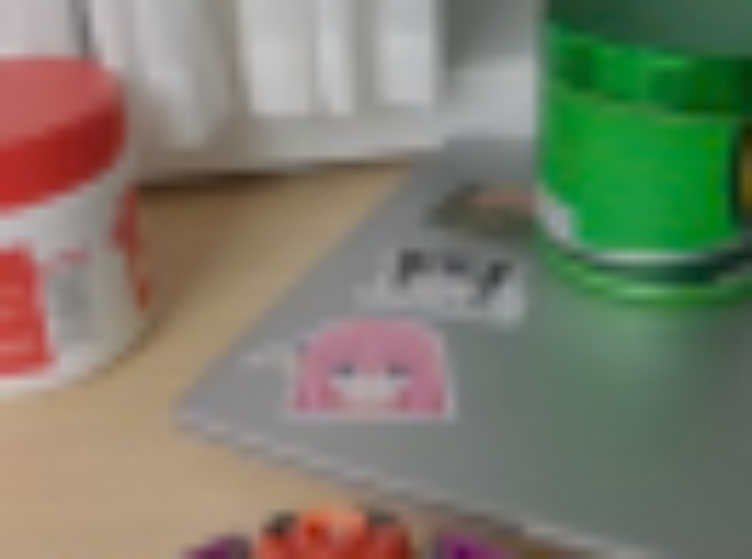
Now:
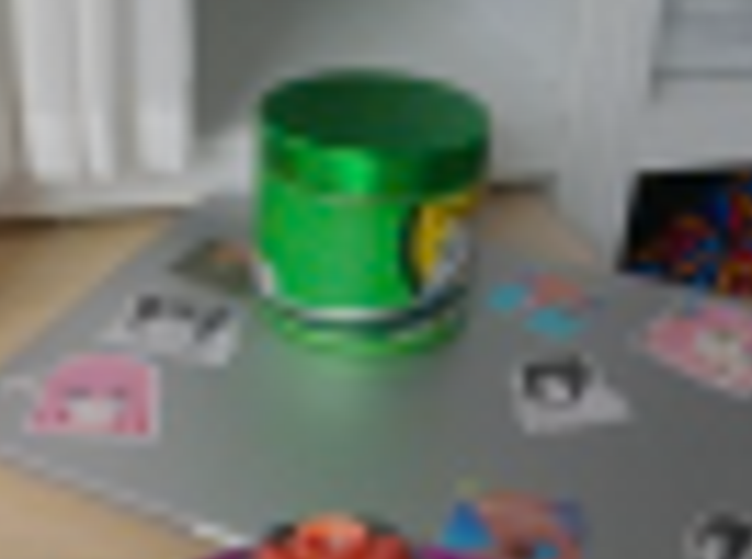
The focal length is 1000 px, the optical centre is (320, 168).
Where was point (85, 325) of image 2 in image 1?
[341, 284]
